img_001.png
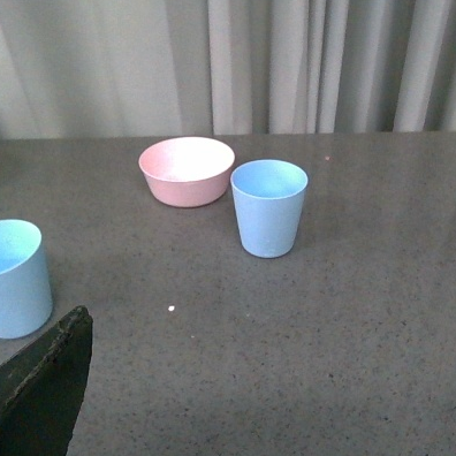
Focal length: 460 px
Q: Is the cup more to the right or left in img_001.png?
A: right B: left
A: B
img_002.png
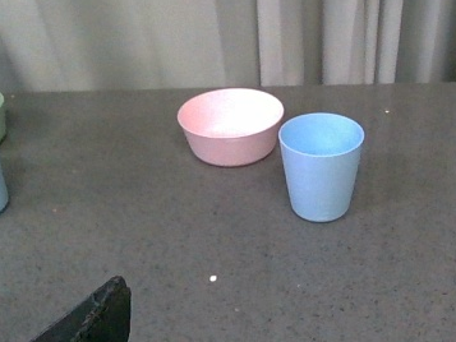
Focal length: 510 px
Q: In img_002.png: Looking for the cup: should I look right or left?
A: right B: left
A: A
